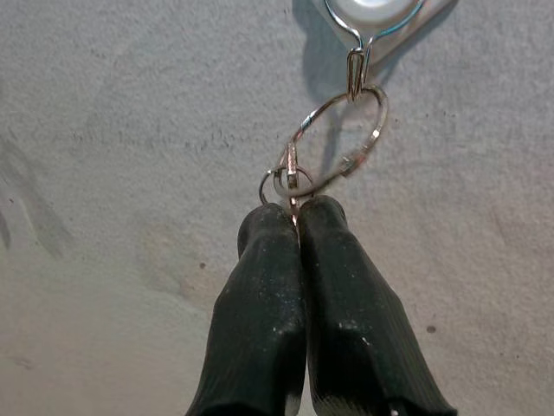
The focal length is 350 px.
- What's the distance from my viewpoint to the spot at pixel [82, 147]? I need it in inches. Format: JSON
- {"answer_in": 7.0}
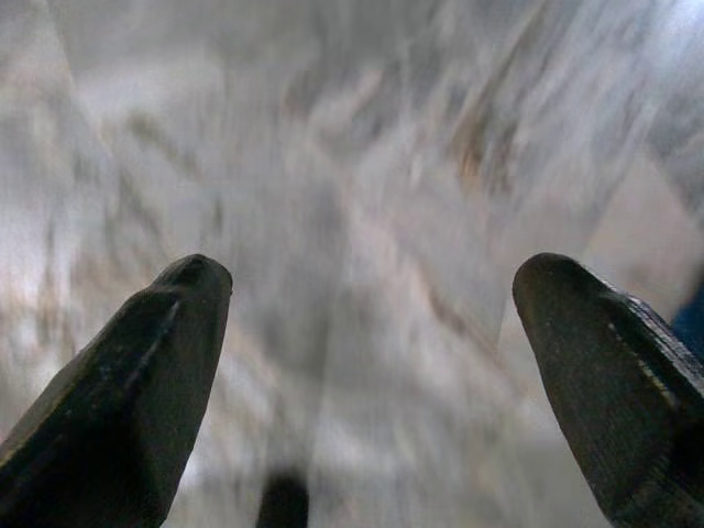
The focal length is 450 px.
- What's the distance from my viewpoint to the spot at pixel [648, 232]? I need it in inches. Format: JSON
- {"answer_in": 31.0}
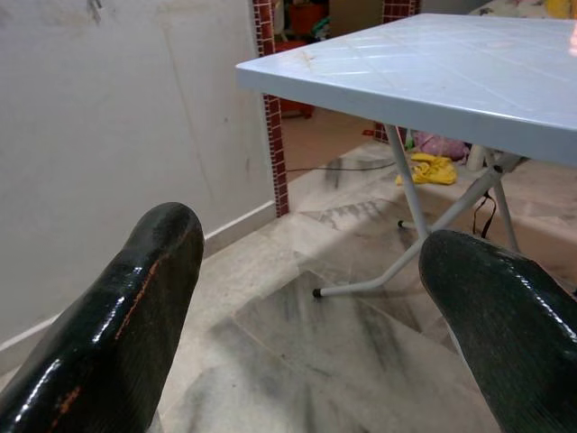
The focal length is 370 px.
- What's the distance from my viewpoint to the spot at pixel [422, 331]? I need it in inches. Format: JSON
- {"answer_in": 40.9}
